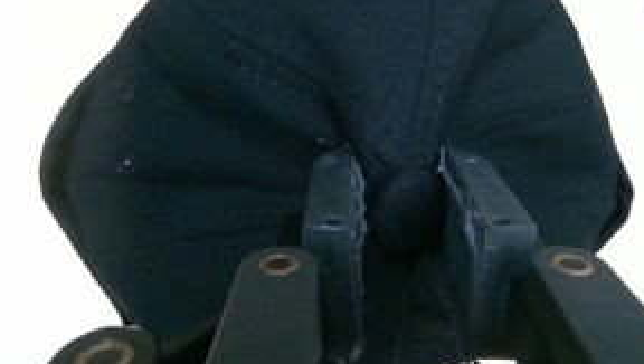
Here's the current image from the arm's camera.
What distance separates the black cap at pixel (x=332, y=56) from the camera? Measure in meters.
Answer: 0.112 m
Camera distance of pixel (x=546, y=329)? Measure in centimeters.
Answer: 6.3 cm
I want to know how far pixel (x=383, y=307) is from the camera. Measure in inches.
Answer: 4.5 in
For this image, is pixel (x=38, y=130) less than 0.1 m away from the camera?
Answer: Nope
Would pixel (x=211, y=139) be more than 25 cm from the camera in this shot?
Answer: Nope
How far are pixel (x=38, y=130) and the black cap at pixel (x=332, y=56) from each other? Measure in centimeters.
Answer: 21.9 cm
